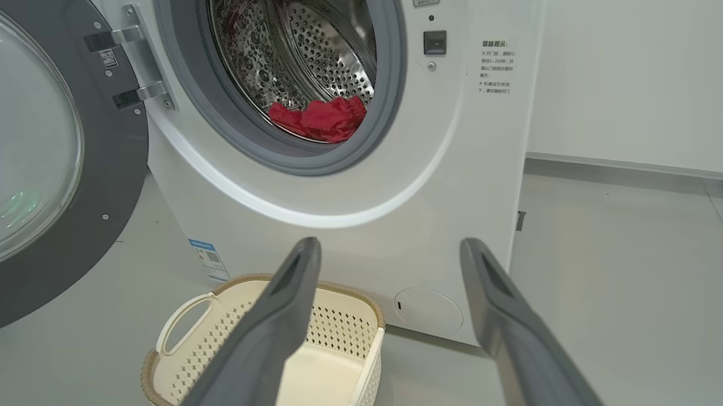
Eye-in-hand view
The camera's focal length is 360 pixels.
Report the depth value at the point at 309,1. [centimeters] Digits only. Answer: 77.1
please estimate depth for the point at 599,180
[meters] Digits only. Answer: 0.945
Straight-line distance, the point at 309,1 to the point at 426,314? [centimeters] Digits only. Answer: 65.8
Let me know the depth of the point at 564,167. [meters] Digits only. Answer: 1.028
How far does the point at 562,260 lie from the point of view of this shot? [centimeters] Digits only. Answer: 69.9
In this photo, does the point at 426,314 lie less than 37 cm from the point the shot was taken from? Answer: No
